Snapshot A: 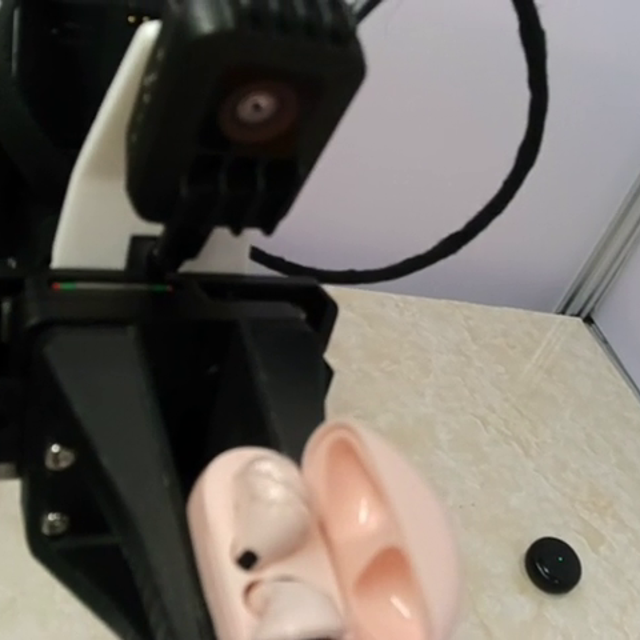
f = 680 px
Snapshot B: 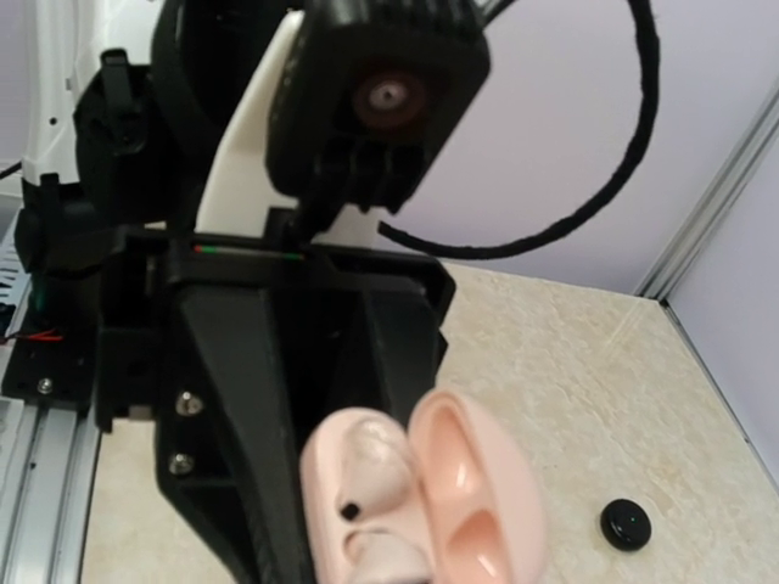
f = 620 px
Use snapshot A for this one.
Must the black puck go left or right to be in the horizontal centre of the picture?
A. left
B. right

A. left

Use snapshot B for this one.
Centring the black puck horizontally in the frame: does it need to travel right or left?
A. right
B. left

B. left

